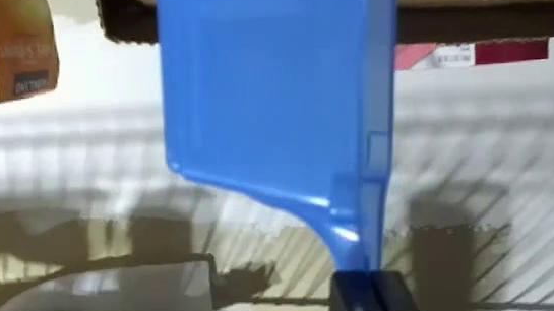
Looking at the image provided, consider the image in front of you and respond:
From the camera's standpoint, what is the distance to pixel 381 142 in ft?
0.51

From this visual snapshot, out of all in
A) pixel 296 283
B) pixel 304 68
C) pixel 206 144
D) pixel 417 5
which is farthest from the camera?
pixel 296 283

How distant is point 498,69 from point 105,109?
0.42 m

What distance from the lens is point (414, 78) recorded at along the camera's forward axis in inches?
29.86

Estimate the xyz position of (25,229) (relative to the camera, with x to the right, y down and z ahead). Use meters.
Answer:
(-0.304, 0.089, 0.884)

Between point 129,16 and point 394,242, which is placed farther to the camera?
point 394,242

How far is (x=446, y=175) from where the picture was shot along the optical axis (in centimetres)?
76.2

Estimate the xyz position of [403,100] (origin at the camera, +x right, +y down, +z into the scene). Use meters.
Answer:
(0.125, -0.054, 0.764)

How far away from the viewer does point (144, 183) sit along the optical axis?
2.788ft

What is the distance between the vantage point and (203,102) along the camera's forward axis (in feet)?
0.59

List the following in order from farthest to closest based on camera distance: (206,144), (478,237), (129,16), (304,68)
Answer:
(478,237)
(129,16)
(206,144)
(304,68)

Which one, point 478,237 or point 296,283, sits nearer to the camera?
point 478,237

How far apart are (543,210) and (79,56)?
522 millimetres

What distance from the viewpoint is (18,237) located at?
888 mm

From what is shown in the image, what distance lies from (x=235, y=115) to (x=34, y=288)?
78.7 cm

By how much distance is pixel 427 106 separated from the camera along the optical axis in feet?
2.49

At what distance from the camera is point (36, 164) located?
87.2 centimetres

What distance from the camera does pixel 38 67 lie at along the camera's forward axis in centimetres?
62.8

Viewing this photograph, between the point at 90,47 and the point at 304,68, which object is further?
the point at 90,47

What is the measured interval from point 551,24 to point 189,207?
1.622 feet

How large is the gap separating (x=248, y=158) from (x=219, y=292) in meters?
0.69

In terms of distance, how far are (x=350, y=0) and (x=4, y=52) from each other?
48.3 centimetres

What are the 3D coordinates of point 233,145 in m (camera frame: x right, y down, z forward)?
(-0.010, -0.002, 0.176)
